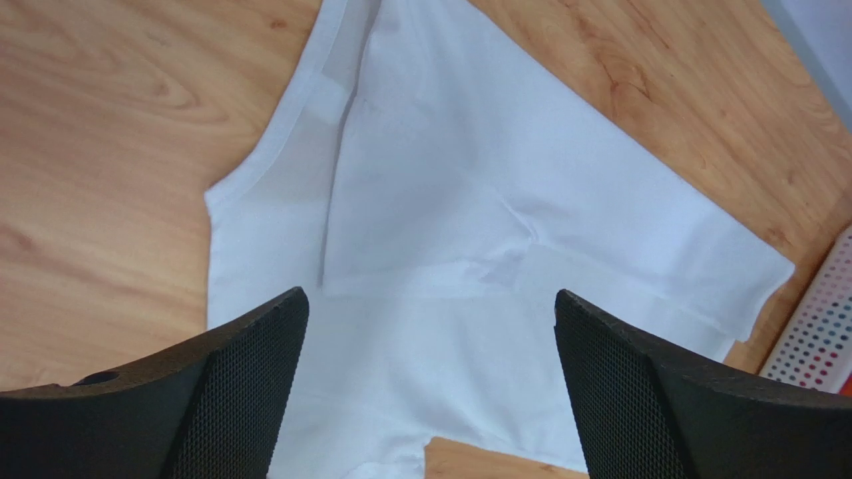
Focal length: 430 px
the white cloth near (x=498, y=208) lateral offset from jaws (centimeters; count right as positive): 5.3
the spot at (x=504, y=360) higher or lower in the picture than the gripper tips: lower
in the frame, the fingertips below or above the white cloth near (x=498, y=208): below
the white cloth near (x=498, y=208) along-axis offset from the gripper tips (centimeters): 16.5
